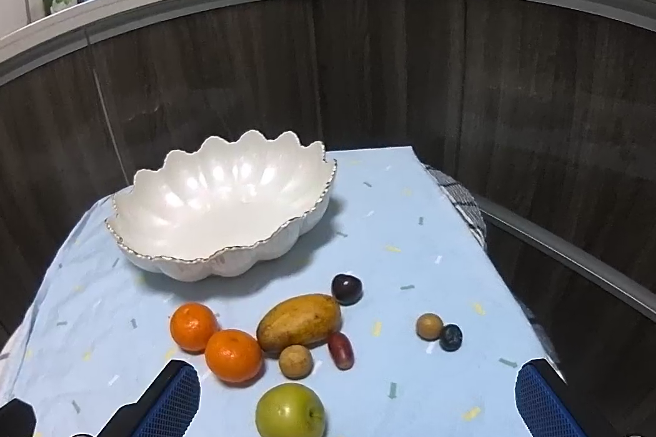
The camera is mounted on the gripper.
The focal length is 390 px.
Suppose the image is mirrored so that its top and bottom trade places. Is the empty white scalloped bowl at pixel (152, 208) then on the left or right side? -> left
If y increases upward from the bottom of the image, is the y of the green apple at pixel (289, 417) minus the y of the dark plum at pixel (346, 288) positive or negative? -> negative
Picture a shutter sliding down over the image from the top. Which gets covered first: the green apple at pixel (289, 417) or the dark plum at pixel (346, 288)? -> the dark plum
